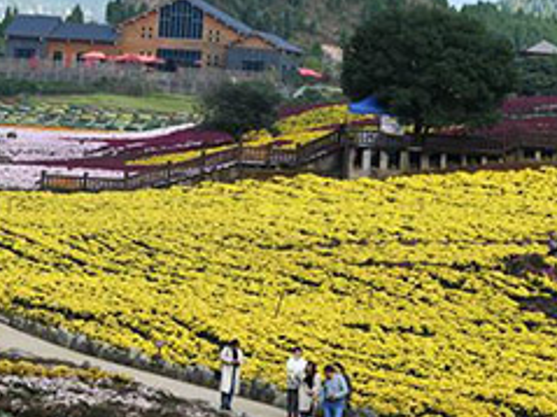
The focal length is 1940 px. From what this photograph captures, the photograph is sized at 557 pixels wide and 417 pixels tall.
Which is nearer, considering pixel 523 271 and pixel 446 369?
pixel 446 369

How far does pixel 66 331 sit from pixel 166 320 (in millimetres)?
3570

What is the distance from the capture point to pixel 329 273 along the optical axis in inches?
2659

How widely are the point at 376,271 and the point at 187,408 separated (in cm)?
2590

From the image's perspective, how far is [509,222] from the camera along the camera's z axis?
79.8 meters

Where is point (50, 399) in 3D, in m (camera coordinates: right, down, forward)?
(-4.97, 4.16, 42.07)

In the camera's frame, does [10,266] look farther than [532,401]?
Yes

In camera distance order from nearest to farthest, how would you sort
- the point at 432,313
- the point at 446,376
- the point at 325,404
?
the point at 325,404
the point at 446,376
the point at 432,313

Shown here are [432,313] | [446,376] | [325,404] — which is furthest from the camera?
[432,313]

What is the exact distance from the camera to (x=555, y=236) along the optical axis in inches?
2928

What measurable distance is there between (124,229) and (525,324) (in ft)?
73.9

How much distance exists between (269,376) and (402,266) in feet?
71.2

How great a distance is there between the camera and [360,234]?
76730 mm

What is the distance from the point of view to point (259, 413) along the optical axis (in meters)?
44.4

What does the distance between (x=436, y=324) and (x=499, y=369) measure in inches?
272

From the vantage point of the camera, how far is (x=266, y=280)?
6591cm

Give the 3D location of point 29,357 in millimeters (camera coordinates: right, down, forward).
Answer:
(-6180, 3698, 47877)

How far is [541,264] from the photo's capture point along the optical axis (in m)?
67.6

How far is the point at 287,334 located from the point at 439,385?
776 cm

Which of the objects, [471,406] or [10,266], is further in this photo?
[10,266]

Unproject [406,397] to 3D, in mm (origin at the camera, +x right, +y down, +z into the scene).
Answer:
(2942, 4340, 44706)

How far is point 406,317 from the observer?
5897cm

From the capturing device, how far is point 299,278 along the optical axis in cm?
6676
